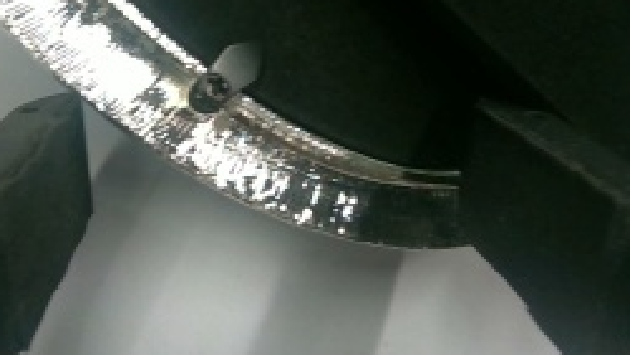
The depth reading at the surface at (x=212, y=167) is 9.9 centimetres.
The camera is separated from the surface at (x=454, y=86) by 11.7 centimetres.
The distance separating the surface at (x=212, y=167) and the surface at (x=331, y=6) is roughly 3.9 centimetres.
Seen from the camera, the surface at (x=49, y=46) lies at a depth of 9.4 centimetres.
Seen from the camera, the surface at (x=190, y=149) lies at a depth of 9.8 centimetres.
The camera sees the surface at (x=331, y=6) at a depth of 10.7 centimetres.
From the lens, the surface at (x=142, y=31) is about 9.8 centimetres away.
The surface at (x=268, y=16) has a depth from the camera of 10.3 centimetres.
